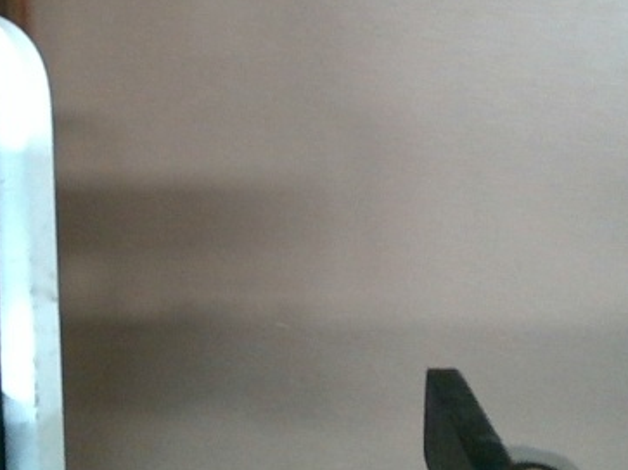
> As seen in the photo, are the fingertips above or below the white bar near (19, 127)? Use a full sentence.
The fingertips appear below the white bar near (19, 127) in the photo.
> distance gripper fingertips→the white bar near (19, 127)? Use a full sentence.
From the end effector fingertips to the white bar near (19, 127) it is 0.087 m.
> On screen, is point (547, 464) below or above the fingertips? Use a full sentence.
Point (547, 464) appears below the fingertips in the photo.
